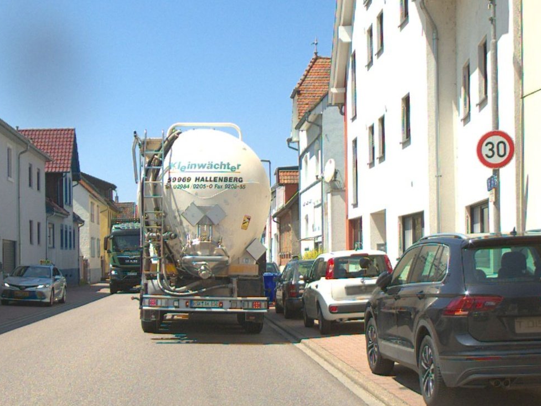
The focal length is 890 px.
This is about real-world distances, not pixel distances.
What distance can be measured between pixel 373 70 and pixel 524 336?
20196 mm

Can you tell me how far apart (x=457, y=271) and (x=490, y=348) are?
0.84m

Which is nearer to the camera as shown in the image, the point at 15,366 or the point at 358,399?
the point at 358,399

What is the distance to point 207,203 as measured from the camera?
1578 centimetres

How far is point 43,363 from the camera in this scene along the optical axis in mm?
12842

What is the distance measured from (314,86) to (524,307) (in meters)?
36.9

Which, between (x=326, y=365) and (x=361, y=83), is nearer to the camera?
(x=326, y=365)

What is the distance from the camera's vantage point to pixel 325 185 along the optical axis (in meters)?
38.4

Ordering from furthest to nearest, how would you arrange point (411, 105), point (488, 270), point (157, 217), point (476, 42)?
point (411, 105) → point (476, 42) → point (157, 217) → point (488, 270)

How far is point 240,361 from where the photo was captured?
1315 cm

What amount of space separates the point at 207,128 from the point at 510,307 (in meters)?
9.12

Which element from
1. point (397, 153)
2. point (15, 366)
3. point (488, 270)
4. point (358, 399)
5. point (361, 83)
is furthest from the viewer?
point (361, 83)

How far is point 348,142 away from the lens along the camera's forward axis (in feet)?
107

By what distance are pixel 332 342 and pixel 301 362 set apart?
272 cm

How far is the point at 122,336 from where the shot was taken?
17.2m

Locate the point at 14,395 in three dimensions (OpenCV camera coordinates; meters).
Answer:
(-2.84, 2.03, 9.68)

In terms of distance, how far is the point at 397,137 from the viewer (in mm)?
24243

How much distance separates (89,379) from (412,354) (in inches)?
157

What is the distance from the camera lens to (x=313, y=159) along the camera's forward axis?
137ft

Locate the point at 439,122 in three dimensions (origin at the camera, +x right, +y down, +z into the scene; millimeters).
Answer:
(3819, -1733, 20768)

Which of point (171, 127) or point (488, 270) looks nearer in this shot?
point (488, 270)

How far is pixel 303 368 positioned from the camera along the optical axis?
1226 cm

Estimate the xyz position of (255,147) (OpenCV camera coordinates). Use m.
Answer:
(-0.28, -0.95, 16.34)
